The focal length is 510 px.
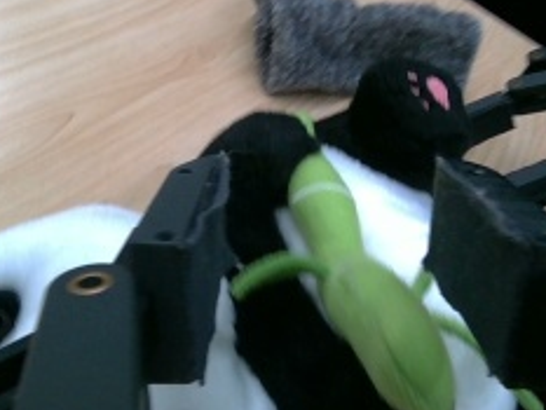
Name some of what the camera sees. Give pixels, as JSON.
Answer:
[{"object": "green bamboo sprig", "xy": [369, 315]}]

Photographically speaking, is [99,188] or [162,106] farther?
[162,106]

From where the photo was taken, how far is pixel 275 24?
0.315 m

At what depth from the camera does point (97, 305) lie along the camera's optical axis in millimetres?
67

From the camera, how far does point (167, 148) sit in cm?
29.4

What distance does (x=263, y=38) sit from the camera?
33.4 centimetres

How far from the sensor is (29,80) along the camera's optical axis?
0.976ft

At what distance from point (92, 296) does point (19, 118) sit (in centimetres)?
24.8

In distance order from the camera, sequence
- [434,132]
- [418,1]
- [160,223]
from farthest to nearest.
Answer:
1. [418,1]
2. [434,132]
3. [160,223]

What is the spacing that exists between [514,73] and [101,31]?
1.118 feet

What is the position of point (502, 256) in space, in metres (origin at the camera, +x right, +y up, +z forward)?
(0.035, -0.008, 0.077)

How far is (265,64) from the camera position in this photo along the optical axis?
1.118 ft

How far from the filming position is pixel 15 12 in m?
0.329

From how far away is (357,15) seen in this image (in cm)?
33.0

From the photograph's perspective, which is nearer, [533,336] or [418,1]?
[533,336]

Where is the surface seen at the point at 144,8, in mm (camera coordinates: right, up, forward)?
(-93, 143, 365)
